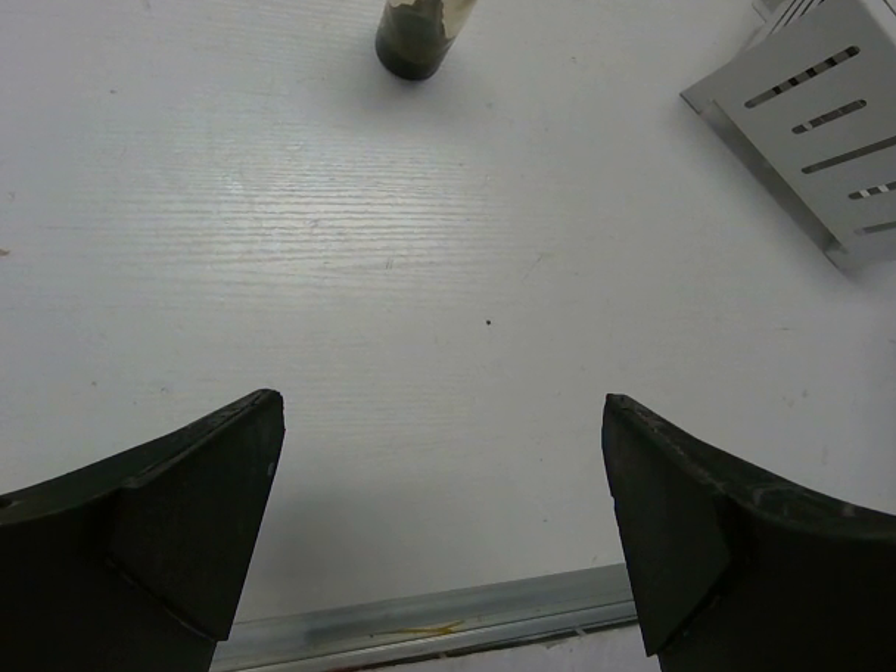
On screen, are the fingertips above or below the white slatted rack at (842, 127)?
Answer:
In the camera image, the fingertips are below the white slatted rack at (842, 127).
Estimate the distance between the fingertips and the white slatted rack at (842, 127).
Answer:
I'd put it at 34.5 centimeters.
